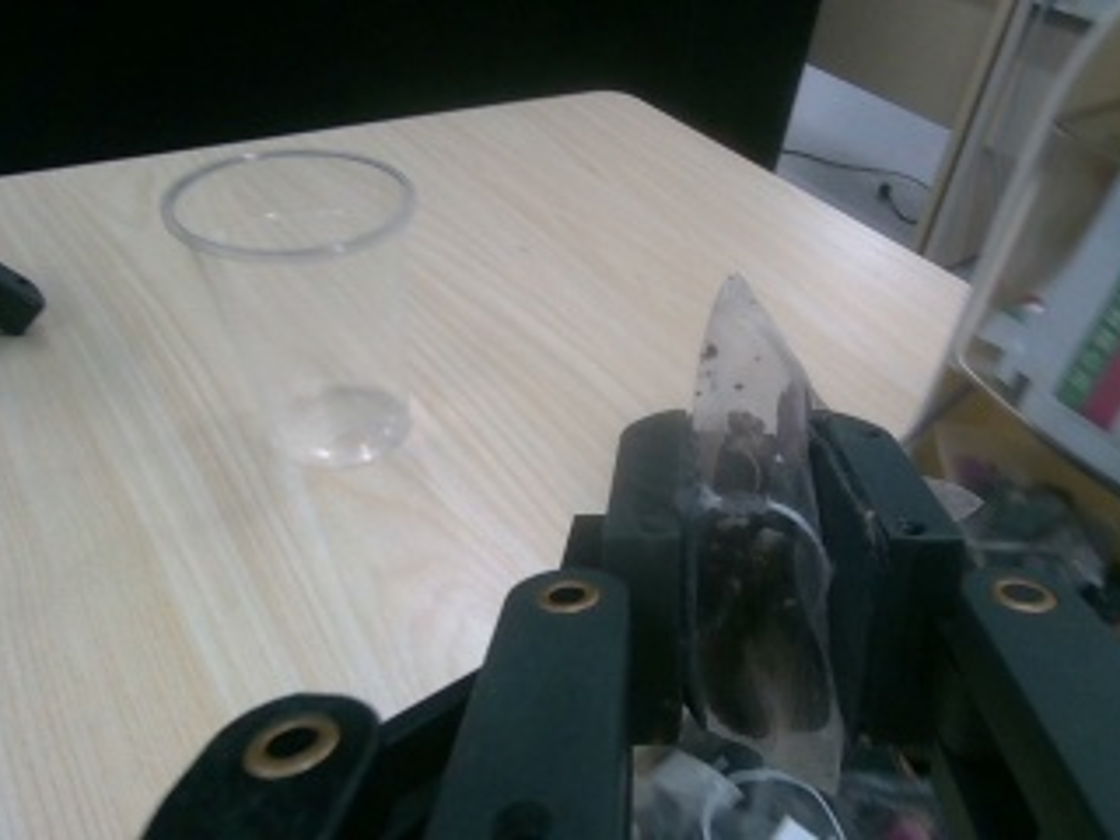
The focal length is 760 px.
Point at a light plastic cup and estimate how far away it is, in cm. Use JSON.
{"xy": [288, 218], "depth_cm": 26.1}
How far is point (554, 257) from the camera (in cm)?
39.8
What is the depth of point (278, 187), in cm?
25.4
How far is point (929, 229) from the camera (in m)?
1.599
